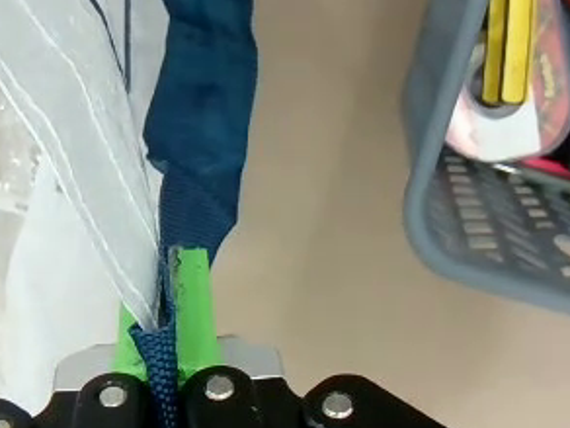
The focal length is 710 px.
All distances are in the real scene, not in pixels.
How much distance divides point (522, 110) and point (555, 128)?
2.1 cm

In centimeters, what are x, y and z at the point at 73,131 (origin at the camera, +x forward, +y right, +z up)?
(11.4, -3.5, 1.4)

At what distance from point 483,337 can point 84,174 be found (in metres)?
0.299

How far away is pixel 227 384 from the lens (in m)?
0.106

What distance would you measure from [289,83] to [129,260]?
0.735ft

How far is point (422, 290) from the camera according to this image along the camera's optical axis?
36.2cm

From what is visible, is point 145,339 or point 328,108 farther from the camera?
point 328,108

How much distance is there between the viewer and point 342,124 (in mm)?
337

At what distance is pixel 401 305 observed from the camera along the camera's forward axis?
1.197ft

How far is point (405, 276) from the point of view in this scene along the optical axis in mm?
360

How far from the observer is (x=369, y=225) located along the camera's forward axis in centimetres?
35.2

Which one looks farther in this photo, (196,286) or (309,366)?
(309,366)

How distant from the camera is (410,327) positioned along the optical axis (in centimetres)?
36.8

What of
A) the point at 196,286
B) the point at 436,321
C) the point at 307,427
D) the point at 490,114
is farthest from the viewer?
the point at 436,321

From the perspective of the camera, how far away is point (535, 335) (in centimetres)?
36.8

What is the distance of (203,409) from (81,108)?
54mm

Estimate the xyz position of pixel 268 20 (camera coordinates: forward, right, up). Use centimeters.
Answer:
(32.4, -0.7, 9.1)

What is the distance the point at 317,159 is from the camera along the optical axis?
13.51 inches

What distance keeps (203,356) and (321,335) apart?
26.0cm

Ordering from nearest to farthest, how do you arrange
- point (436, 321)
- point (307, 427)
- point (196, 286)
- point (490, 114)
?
1. point (307, 427)
2. point (196, 286)
3. point (490, 114)
4. point (436, 321)

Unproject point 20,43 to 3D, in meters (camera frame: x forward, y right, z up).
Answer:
(0.106, -0.043, 0.027)

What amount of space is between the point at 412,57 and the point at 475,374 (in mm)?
175
